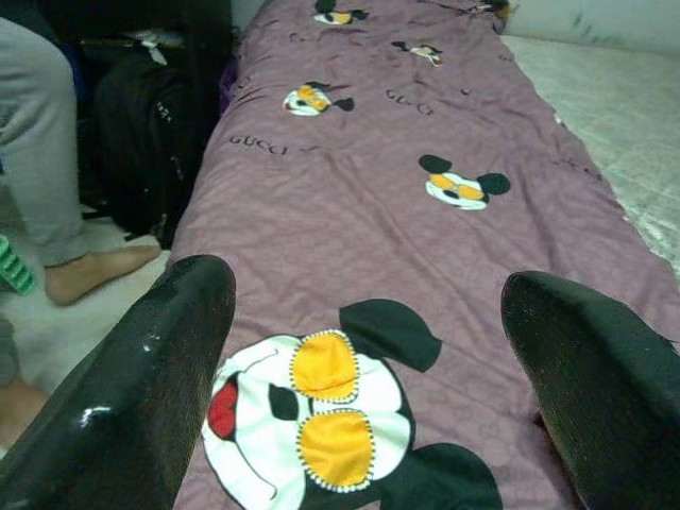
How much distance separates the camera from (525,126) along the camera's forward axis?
81.2 cm

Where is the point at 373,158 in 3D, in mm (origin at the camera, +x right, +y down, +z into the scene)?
(49, -153, 689)

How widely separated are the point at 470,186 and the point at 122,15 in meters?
0.807

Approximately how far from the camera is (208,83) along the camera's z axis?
1083 mm

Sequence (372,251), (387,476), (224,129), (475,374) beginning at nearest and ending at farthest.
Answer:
(387,476)
(475,374)
(372,251)
(224,129)

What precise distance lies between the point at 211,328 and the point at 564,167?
0.767m

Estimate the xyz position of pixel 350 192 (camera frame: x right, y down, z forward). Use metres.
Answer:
(0.010, -0.089, 0.623)

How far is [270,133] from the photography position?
2.367 feet

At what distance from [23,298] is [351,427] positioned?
3.023 ft

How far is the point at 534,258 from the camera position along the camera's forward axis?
0.556 metres

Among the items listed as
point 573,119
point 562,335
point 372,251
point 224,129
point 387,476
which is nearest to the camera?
point 562,335

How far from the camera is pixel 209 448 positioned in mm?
357

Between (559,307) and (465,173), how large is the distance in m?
0.643

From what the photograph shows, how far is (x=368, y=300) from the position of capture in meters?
0.486

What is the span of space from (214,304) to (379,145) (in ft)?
2.191

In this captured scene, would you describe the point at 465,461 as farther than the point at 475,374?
No

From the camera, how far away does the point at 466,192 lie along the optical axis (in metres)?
0.652

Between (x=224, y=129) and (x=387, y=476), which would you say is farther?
(x=224, y=129)

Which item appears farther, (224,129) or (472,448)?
(224,129)

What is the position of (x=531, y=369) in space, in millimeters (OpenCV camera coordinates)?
(39, 24, 90)

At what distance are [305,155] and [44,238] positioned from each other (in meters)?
0.577

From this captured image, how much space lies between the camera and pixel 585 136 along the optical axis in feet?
2.835

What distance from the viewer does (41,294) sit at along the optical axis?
965mm
